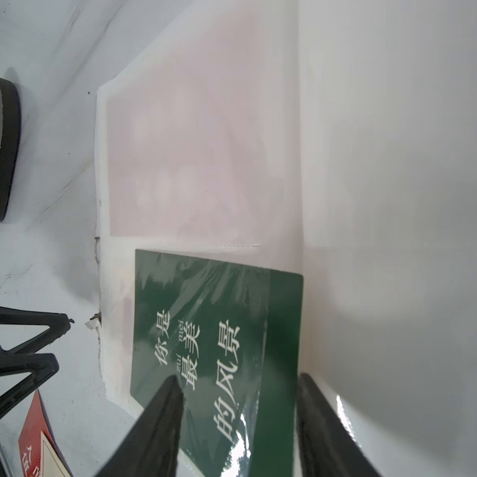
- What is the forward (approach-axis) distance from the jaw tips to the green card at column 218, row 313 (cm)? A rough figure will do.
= 4
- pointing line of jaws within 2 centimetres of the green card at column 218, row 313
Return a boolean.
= True
